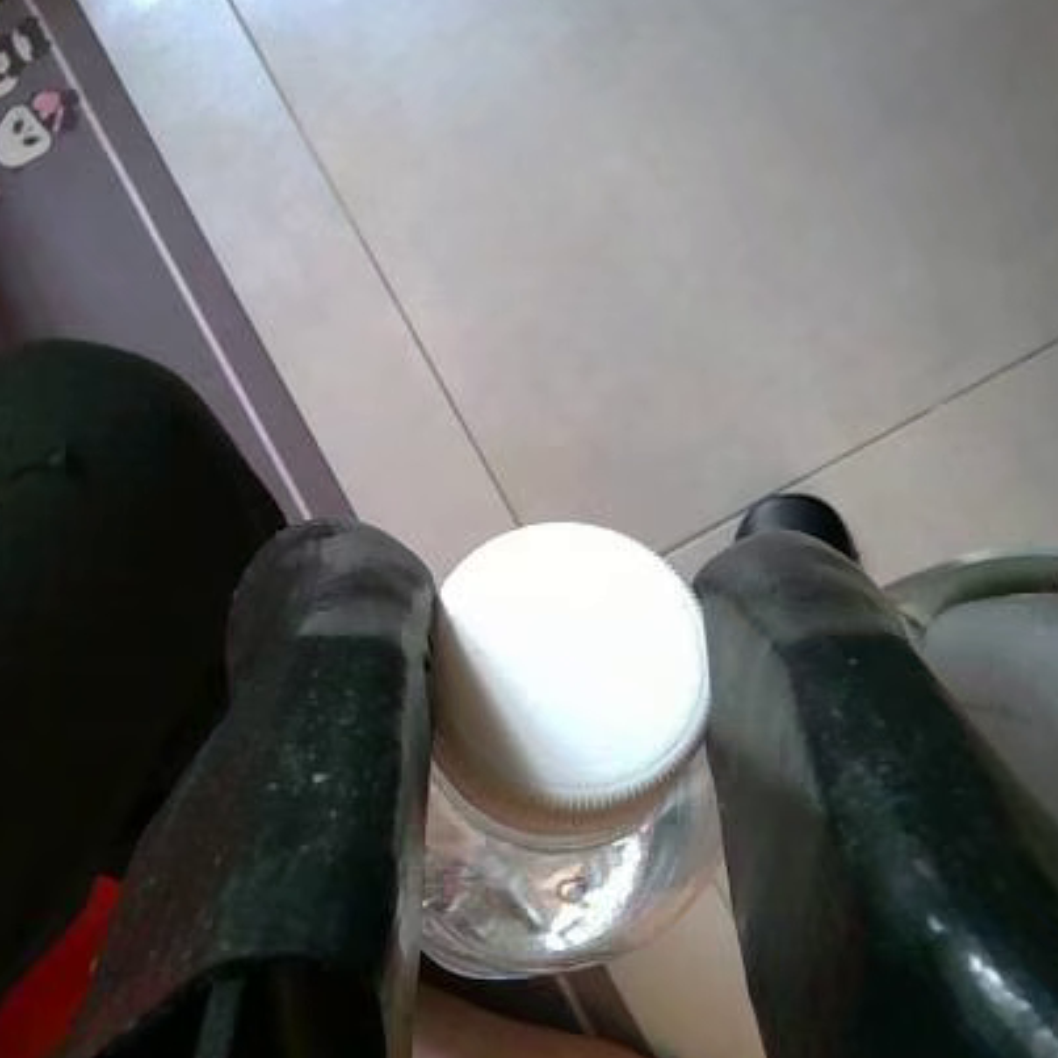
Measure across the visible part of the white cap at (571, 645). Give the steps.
Actual size: about 2.7 cm
Edge pixels: (571, 523), (571, 828)
Apparent size = 828 - 523 = 305 px
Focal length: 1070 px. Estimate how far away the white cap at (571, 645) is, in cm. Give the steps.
Depth = focal length * actual size / apparent size = 1070 * 2.7 / 305 = 9.5 cm
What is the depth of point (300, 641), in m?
0.07
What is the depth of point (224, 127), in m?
0.67
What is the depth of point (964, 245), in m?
0.58
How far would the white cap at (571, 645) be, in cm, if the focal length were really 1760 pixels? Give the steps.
Depth = focal length * actual size / apparent size = 1760 * 2.7 / 305 = 15.6 cm
